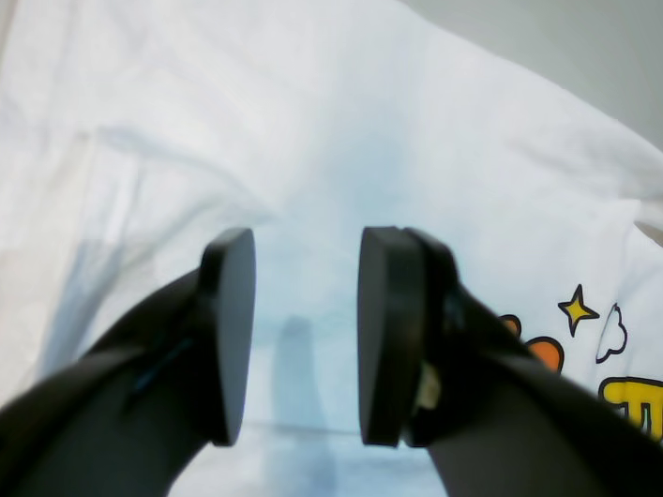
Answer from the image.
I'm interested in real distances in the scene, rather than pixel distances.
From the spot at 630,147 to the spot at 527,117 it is 8.3 cm.
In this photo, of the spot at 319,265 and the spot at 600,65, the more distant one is the spot at 600,65.
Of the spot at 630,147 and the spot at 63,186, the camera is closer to the spot at 63,186.
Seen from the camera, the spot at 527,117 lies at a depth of 26.0 cm.
